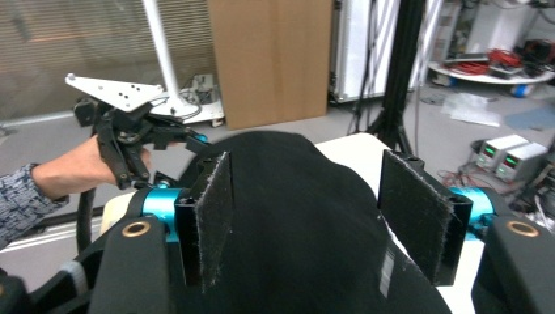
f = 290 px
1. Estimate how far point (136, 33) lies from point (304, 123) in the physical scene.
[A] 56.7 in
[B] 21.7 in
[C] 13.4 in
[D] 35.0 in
[A]
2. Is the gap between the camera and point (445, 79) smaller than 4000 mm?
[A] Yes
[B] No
[A]
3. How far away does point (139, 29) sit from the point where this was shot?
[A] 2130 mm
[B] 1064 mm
[A]
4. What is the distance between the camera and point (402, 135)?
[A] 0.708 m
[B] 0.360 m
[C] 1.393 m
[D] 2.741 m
[C]
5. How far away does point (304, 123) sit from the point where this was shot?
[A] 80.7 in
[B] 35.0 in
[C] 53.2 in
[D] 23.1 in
[A]
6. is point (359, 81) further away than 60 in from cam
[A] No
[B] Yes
[B]
